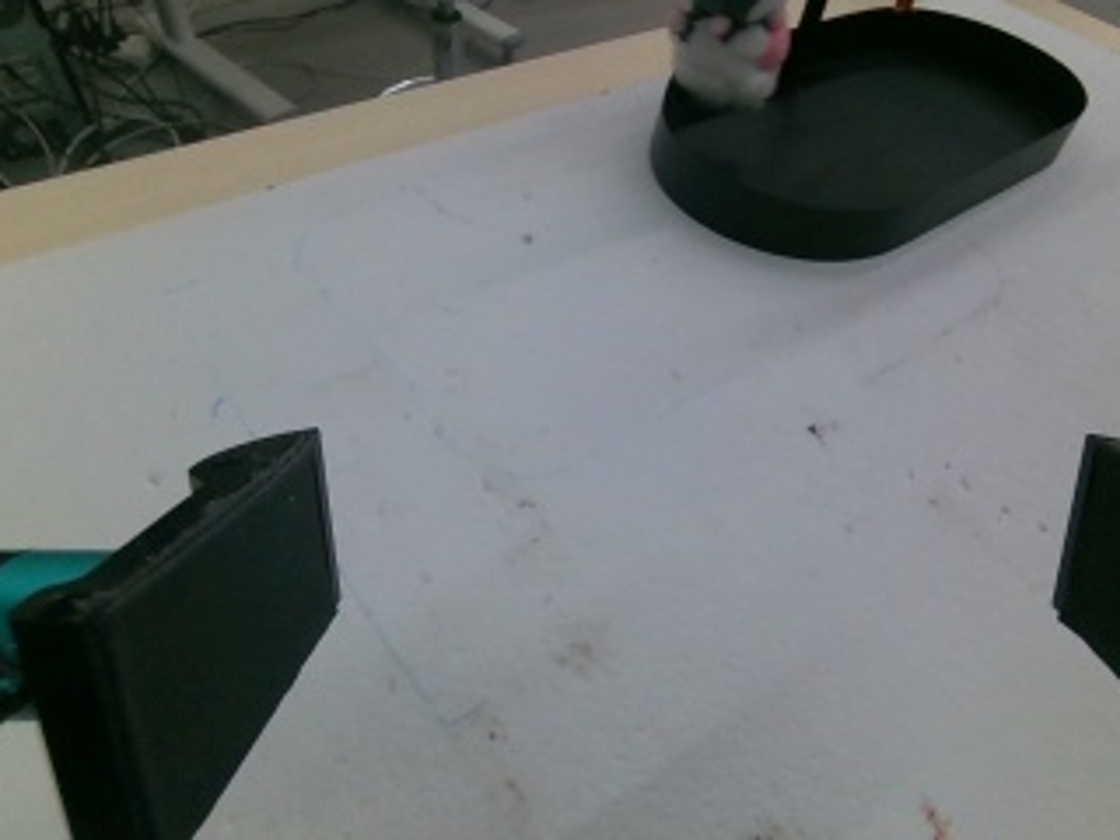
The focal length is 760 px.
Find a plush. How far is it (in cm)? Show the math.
Pixel: (726, 47)
Endpoints: (673, 54), (785, 54)
Span in the image = 785 - 673 = 112 px
Actual span ≈ 5.8 cm
Distance from the camera = focal length * actual span / span in the image = 760 * 5.8 / 112 = 39.4 cm
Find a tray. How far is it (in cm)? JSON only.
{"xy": [1002, 166], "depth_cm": 39.4}
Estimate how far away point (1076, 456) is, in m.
0.301
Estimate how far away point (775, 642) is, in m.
0.236
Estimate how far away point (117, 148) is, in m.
1.364
